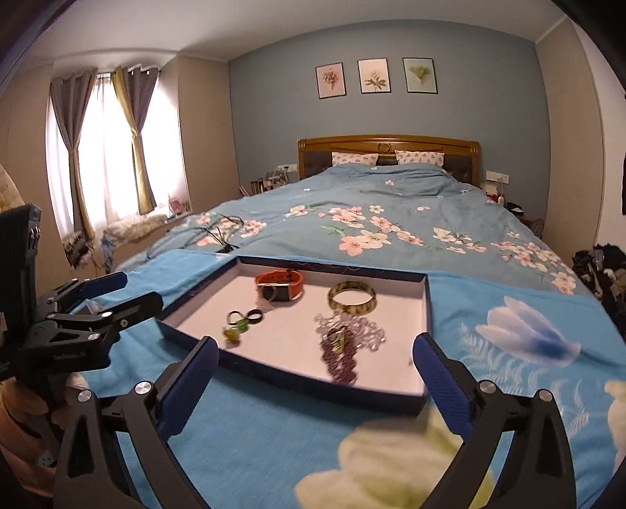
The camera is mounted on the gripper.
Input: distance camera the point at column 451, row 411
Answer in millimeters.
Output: about 65 mm
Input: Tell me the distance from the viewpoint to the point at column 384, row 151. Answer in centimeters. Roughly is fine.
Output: about 196 cm
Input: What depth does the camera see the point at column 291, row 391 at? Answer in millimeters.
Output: about 189 mm
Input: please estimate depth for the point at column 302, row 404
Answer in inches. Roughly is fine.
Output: about 7 in
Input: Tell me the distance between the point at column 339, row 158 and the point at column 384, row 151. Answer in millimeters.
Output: about 436 mm
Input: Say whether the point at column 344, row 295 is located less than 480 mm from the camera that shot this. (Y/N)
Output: Y
